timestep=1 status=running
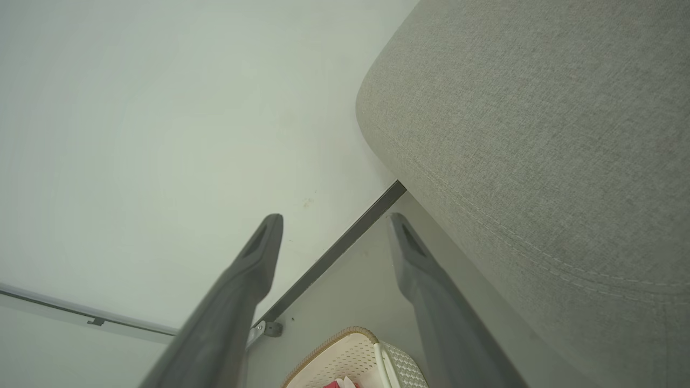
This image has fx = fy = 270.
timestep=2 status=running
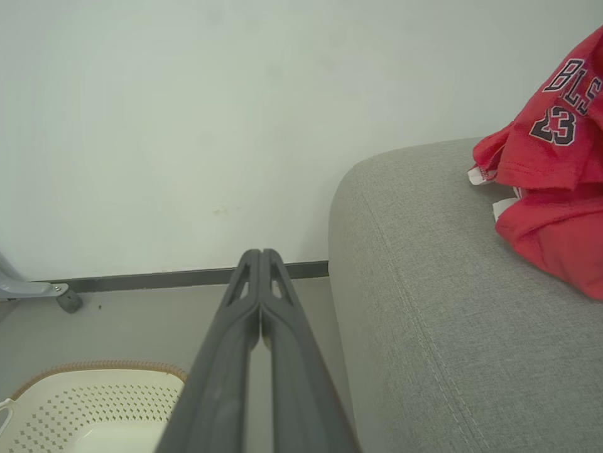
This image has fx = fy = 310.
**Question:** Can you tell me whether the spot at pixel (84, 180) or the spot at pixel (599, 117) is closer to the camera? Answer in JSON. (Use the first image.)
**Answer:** {"value": "spot at pixel (599, 117)"}

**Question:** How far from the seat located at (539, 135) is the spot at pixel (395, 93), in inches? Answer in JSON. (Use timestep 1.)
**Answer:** {"value_in": 8.3}

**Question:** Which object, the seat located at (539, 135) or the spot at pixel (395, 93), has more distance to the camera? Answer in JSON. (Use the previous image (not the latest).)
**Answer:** {"value": "spot at pixel (395, 93)"}

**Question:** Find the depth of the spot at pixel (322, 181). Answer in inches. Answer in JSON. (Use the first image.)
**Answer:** {"value_in": 26.6}

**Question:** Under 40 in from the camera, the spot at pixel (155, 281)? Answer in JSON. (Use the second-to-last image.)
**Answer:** {"value": true}

